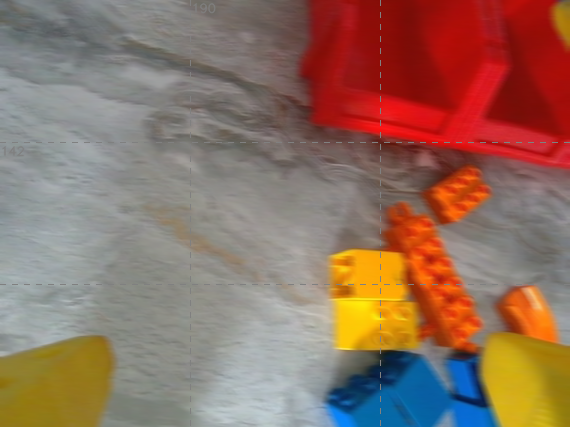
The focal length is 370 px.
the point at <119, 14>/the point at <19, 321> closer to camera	the point at <19, 321>
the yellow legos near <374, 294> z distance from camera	233 mm
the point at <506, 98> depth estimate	364 mm
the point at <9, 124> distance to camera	215 mm
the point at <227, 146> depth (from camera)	258 mm
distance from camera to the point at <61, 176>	218 mm
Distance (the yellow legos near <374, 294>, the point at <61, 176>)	203 mm
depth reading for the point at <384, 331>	241 mm
